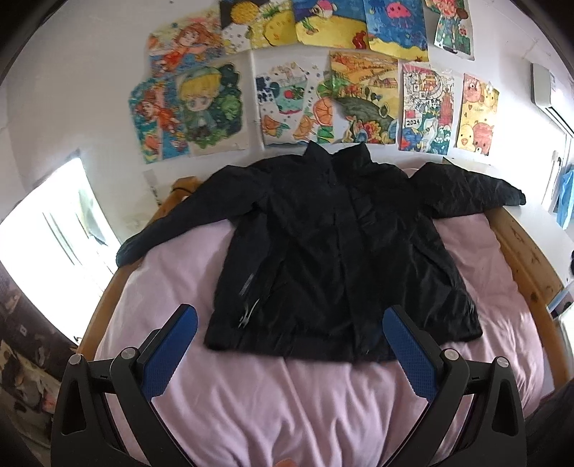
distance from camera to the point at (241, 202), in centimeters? about 50.7 centimeters
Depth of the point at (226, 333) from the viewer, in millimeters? about 279 millimeters
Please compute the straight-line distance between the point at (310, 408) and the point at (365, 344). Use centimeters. about 11.4 centimeters
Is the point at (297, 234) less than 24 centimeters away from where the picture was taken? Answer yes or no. no
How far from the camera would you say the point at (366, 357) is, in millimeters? about 247 millimeters
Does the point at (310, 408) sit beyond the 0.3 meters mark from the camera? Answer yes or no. no
